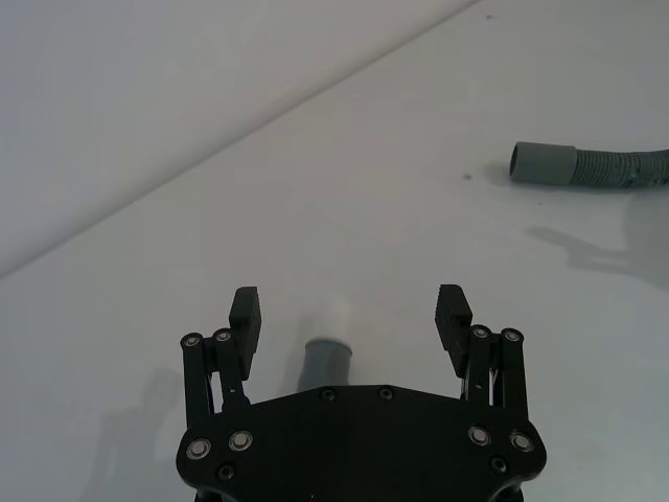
The vector from the grey cuff near (326, 362) to the spot at (165, 17) has a length of 0.220 m.
The grey cuff near (326, 362) is at a depth of 0.213 m.
The estimated depth of the spot at (473, 269) from the camera is 0.266 m.
